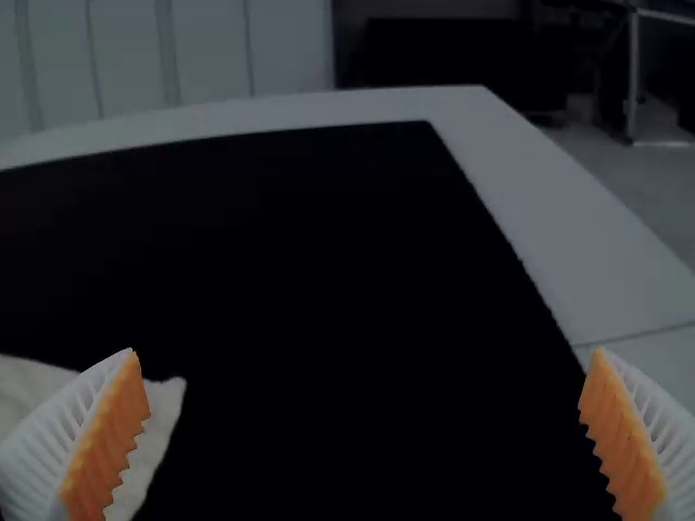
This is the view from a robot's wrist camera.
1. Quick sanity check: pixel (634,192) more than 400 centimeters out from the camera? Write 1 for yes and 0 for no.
0
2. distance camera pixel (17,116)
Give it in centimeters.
I'd estimate 328.6 centimeters.
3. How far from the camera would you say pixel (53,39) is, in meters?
Roughly 3.079 meters.
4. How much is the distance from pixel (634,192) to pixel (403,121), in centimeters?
Just about 226.4 centimeters.
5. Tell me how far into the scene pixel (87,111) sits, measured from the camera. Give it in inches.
That's 133.1 inches.
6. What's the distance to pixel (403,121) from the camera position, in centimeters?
Estimated at 89.2 centimeters.
